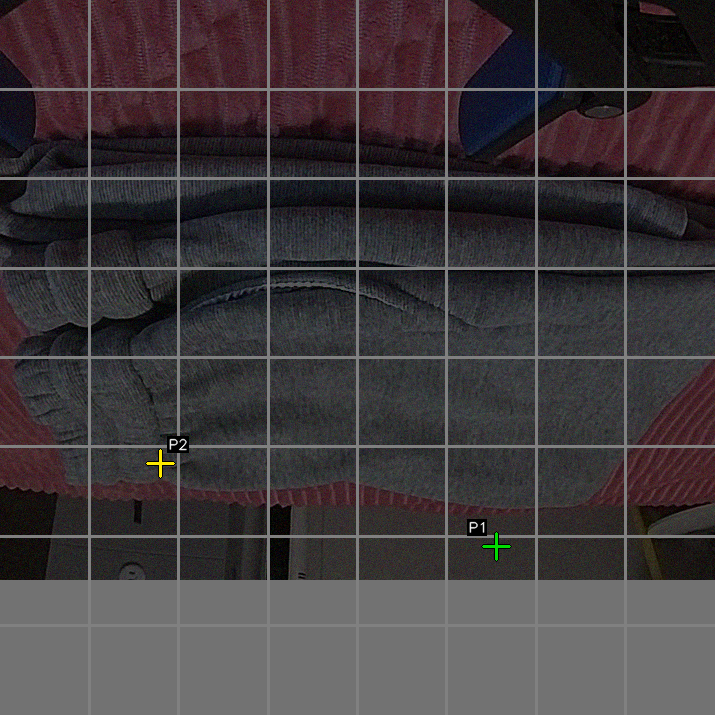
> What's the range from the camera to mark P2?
Approximately 33.4cm.
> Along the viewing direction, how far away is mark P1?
It's 195.8cm away.
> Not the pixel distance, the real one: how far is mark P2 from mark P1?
The distance is about 184.3cm.
